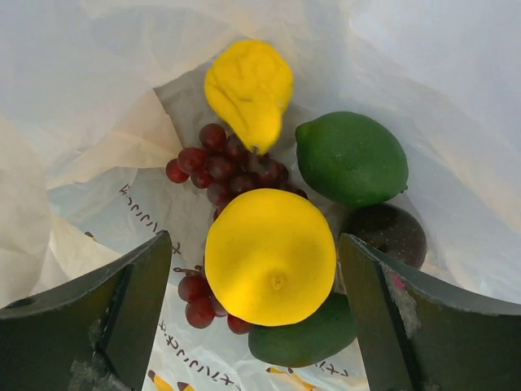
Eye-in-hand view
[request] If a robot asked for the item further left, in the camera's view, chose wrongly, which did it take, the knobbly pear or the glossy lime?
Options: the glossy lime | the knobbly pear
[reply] the glossy lime
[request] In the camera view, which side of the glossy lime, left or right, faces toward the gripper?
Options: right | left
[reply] left
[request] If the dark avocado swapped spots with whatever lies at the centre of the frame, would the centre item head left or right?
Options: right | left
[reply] right
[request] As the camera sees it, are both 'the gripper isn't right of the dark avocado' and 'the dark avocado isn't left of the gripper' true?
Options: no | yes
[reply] yes
